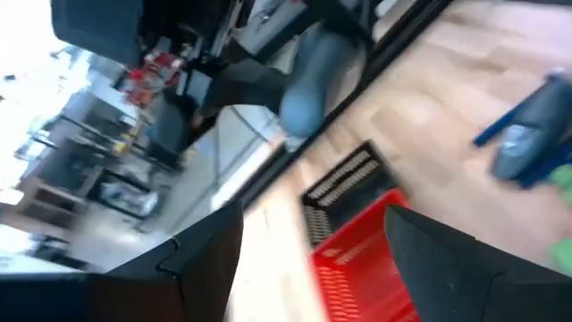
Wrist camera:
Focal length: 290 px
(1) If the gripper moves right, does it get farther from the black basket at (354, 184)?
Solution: no
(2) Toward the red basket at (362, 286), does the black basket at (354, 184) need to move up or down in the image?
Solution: down
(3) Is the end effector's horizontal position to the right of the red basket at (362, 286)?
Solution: no
